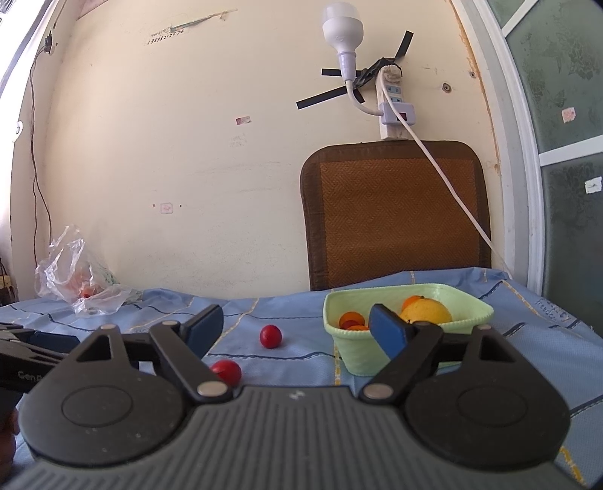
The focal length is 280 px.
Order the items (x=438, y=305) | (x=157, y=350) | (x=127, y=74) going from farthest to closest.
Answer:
(x=127, y=74)
(x=438, y=305)
(x=157, y=350)

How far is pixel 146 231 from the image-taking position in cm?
61.4

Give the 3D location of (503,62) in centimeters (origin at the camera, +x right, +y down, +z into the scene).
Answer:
(44.4, -38.3, 37.9)

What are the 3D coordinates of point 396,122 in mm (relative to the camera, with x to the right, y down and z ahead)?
(185, -217, 454)

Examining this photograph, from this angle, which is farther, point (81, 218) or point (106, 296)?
point (81, 218)

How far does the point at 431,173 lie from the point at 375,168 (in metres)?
0.115

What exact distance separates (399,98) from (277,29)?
1.110ft

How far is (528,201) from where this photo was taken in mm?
402

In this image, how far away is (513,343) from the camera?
23.1cm

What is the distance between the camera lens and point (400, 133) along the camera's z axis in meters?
0.483

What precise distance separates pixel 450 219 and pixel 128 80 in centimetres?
88.2

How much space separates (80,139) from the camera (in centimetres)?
63.0

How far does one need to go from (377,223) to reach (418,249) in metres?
0.097

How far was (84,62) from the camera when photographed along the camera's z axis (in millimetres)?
614

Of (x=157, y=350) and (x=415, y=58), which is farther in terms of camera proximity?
(x=415, y=58)

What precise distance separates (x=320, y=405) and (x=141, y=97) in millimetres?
794

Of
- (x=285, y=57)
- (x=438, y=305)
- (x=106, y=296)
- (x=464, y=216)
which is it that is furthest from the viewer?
(x=285, y=57)

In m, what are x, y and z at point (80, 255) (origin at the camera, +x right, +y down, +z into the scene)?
(-0.438, 0.027, 0.456)

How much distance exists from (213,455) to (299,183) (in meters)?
0.515

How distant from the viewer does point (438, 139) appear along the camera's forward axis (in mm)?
502

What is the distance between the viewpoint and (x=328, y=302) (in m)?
0.347

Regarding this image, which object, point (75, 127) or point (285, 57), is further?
point (75, 127)

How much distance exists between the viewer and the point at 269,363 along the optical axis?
284mm
